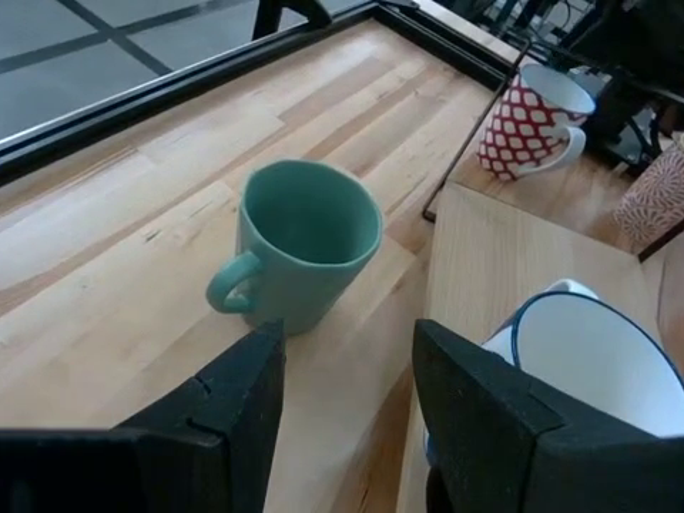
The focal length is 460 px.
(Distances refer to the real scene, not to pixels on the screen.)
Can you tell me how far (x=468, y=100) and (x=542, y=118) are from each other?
182 millimetres

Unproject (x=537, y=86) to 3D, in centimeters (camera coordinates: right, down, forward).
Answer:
(19.7, -17.2, 47.8)

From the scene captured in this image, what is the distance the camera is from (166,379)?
11.26 inches

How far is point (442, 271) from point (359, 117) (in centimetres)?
25.2

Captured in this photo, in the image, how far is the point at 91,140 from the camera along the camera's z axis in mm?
384

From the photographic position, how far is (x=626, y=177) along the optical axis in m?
0.641

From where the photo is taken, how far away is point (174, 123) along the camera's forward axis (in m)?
0.433

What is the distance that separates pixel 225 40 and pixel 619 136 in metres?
2.064

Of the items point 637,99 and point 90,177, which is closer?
point 90,177

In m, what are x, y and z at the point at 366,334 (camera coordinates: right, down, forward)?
(0.019, 0.060, 0.356)

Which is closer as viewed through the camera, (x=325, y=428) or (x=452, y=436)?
(x=452, y=436)

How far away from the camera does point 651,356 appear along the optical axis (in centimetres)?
21.5

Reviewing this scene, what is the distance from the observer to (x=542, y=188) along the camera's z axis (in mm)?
560

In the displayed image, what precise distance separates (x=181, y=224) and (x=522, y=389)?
334 mm

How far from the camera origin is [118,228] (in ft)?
1.124

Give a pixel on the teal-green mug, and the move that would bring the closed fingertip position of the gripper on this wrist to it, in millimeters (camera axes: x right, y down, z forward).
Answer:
(304, 242), offset (-33, -30, 243)

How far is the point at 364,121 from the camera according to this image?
53.2cm

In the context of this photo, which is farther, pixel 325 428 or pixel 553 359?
pixel 325 428
